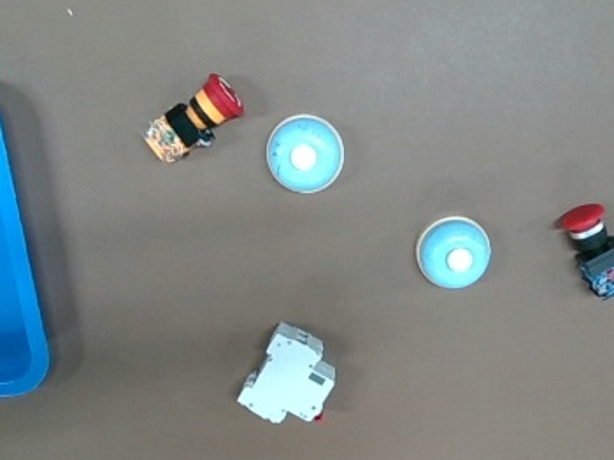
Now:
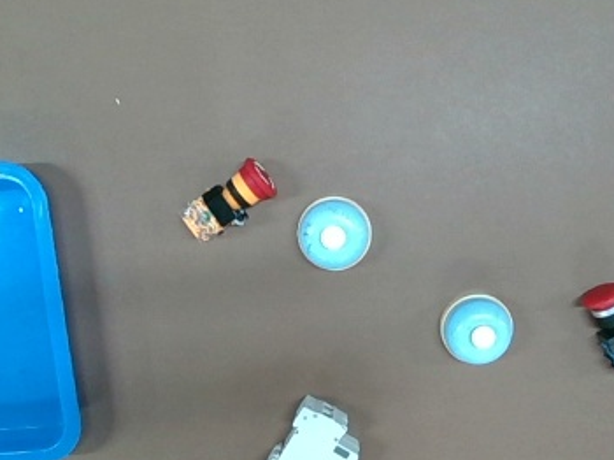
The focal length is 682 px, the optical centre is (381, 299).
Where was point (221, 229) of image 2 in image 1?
[187, 150]
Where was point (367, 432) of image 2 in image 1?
[343, 358]
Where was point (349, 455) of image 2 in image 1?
[325, 382]
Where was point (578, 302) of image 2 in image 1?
[556, 224]
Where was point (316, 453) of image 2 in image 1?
[291, 380]
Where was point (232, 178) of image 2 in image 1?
[196, 95]
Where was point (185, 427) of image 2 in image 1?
[156, 356]
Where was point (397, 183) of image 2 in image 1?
[370, 100]
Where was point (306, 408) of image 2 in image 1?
[279, 335]
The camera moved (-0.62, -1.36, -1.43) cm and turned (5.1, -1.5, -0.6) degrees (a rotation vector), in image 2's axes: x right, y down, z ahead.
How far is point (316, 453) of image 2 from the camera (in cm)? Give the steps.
In image 1: (291, 380)
Lens distortion: small
Corrected for the turn = (291, 380) rotated by (-5.1, 1.5, 0.6) degrees = (307, 441)
Parallax in y = 441 - 453 = -12 px
Pixels from centre = 441 - 299 = 142 px
Depth = (focal length * move down - pixels from centre * move ahead) / parallax = (682 * (-1.36) - 142 * (-1.43)) / (-12) = (-927.52 - (-203.06)) / (-12) = -724.46 / (-12) = 60.4 cm
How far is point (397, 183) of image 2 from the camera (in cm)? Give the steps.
In image 1: (370, 100)
Lens distortion: small
Corrected for the turn = (370, 100) rotated by (-5.1, 1.5, 0.6) degrees = (390, 164)
Parallax in y = 164 - 183 = -19 px
Pixels from centre = 164 - 299 = -135 px
Depth = (focal length * move down - pixels from centre * move ahead) / parallax = (682 * (-1.36) - (-135) * (-1.43)) / (-19) = (-927.52 - 193.05) / (-19) = -1120.57 / (-19) = 59.0 cm
